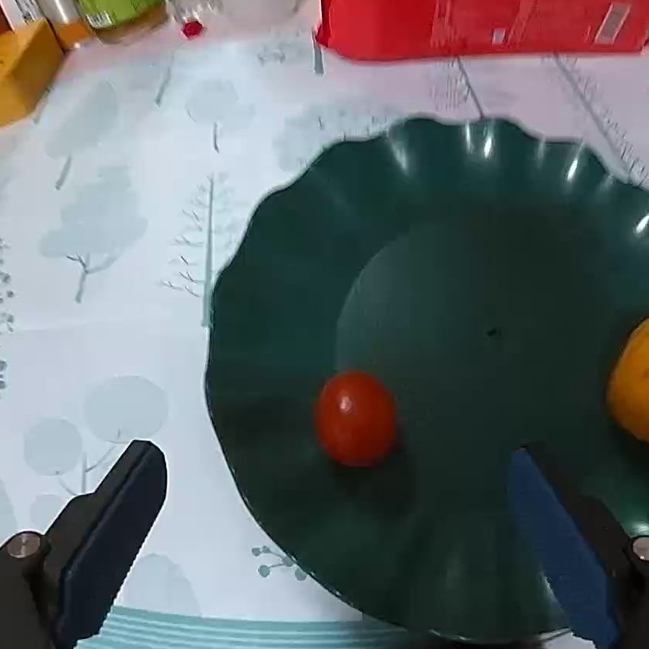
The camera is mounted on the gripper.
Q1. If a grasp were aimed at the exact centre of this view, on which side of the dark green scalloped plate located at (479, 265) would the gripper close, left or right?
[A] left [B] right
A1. A

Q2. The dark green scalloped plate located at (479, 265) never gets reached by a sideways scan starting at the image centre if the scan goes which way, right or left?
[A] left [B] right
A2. A

